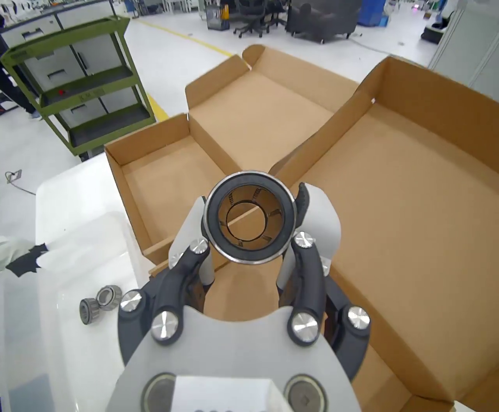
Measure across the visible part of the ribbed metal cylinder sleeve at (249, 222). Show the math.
True size ≈ 5.1 cm
Endpoints: (242, 263), (258, 171)
Size in the image = √((258 − 242)² + (263 − 171)²) = 93 px
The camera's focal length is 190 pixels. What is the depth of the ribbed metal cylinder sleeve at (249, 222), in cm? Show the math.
Depth = focal length × true size / size in the image = 190 × 5.1 / 93 = 10.4 cm
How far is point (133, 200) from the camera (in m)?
0.386
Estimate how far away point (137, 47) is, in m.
2.846
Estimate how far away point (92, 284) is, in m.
0.306
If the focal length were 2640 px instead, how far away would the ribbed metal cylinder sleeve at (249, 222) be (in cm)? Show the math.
Depth = focal length × true size / size in the image = 2640 × 5.1 / 93 = 144.8 cm
